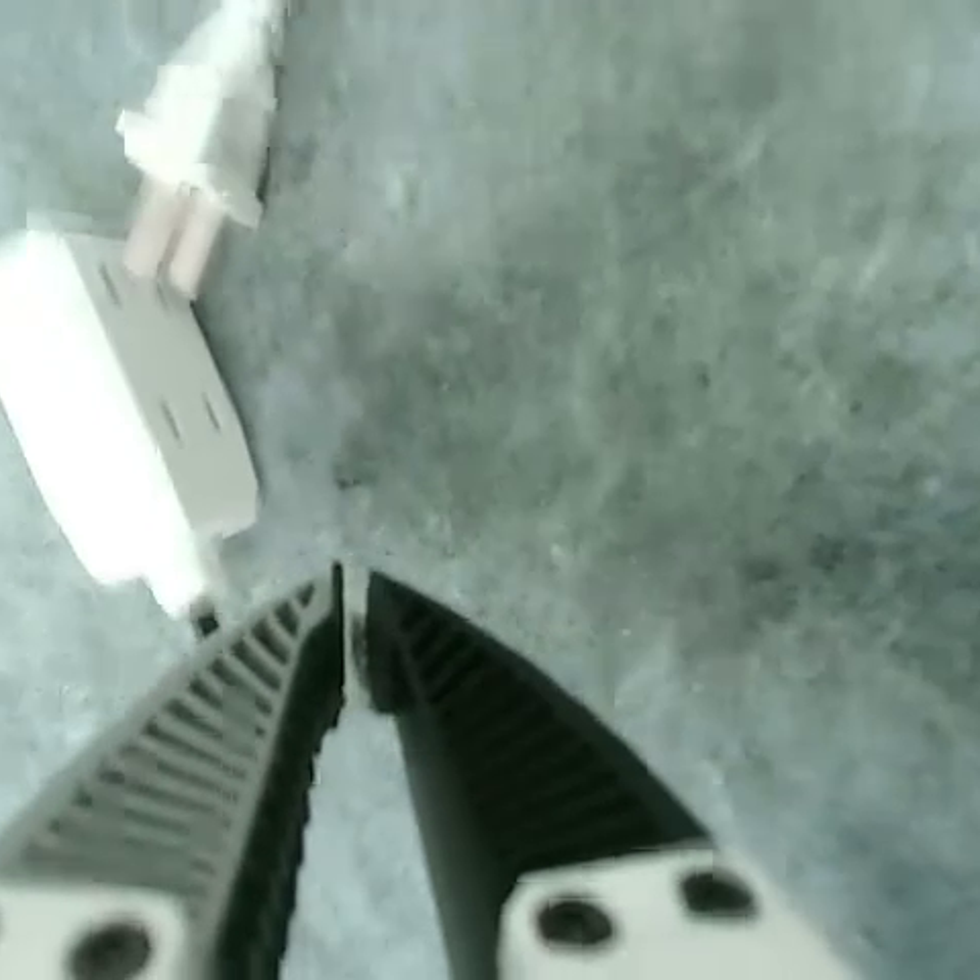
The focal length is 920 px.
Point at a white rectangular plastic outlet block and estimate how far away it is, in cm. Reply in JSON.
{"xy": [94, 356], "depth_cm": 13.8}
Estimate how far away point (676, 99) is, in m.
0.134
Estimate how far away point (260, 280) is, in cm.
15.8
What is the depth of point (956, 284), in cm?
12.3
